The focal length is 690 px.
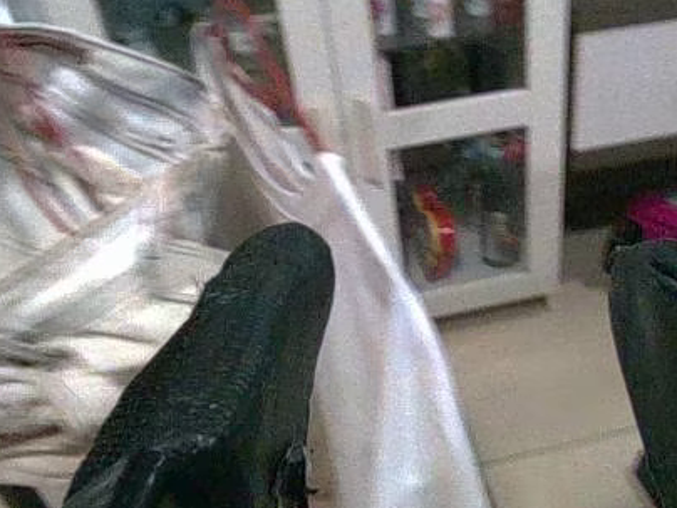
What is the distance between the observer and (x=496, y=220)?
4.056 feet

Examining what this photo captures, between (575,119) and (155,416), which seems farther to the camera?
(575,119)

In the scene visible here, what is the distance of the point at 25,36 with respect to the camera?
476mm

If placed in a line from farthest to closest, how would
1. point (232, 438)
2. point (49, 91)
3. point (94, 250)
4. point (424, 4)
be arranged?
point (424, 4), point (49, 91), point (94, 250), point (232, 438)

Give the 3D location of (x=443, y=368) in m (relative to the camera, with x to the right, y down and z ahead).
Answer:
(0.049, 0.053, 0.317)

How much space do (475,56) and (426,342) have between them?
834 millimetres

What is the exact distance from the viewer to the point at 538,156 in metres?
1.093

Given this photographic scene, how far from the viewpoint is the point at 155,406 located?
66 millimetres

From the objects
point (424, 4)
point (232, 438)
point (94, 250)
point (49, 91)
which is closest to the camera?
point (232, 438)

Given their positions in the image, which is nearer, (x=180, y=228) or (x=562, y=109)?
(x=180, y=228)

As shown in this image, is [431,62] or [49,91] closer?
[49,91]

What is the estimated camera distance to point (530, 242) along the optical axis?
1193mm

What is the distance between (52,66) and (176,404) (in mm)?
479

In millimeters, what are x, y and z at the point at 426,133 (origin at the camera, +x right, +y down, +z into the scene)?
(140, -189, 1053)

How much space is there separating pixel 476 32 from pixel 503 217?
14.14 inches

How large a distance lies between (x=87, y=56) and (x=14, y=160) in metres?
0.089

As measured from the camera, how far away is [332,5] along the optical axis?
36.87 inches

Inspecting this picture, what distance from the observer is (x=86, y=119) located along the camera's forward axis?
496 millimetres

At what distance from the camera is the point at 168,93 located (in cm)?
49.4

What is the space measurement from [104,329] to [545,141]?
0.894m

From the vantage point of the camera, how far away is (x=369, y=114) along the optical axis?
3.380ft

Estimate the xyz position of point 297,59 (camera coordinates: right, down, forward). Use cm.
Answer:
(-5.7, -27.9, 97.6)

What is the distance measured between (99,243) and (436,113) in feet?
2.579
